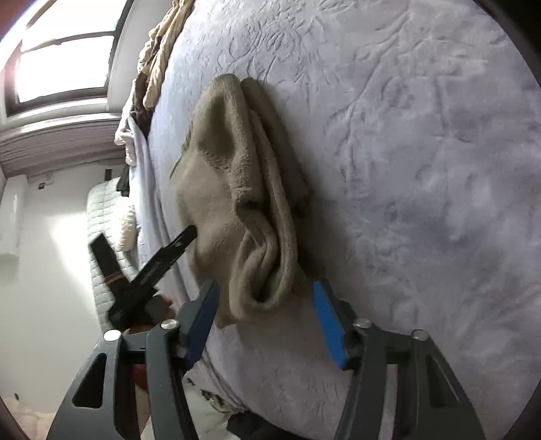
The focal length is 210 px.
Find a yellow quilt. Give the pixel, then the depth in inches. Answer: No yellow quilt in this image.
